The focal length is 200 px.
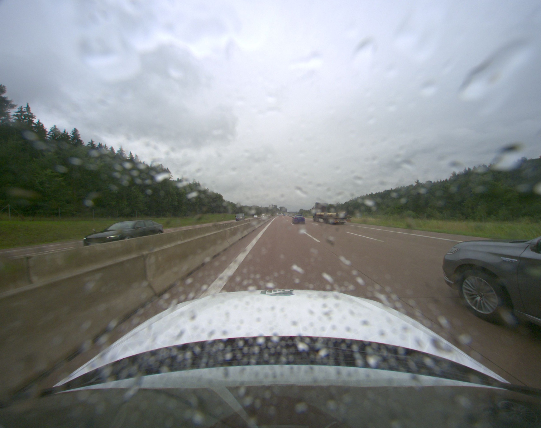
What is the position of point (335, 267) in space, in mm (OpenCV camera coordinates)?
(1740, 1520, 5724)

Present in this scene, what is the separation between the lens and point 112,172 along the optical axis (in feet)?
150

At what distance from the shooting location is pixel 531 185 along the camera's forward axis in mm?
43562

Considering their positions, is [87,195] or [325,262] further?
[87,195]

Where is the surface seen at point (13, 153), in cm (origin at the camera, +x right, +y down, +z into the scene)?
(-3747, -838, 2913)

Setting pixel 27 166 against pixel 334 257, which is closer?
pixel 334 257

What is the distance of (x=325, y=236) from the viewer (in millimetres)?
13604

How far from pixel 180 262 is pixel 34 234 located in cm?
2795

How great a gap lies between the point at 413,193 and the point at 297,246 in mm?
70721

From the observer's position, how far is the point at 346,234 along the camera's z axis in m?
15.0

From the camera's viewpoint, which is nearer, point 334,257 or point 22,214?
point 334,257

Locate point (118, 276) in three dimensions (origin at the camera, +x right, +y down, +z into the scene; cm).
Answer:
(-243, 98, 315)

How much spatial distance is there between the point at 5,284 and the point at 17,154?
42330 millimetres

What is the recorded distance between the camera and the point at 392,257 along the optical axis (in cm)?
699

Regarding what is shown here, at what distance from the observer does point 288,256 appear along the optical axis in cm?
724

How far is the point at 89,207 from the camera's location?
37961mm

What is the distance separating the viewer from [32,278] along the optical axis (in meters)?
3.88

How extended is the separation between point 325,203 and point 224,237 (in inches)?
1316

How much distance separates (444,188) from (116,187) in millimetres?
91568

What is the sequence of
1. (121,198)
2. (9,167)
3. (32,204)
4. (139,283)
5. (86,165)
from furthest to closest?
(121,198) > (86,165) > (32,204) > (9,167) > (139,283)

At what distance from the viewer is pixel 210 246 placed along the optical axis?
293 inches

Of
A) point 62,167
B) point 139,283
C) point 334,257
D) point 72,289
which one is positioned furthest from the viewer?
point 62,167

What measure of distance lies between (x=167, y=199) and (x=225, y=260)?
6029cm
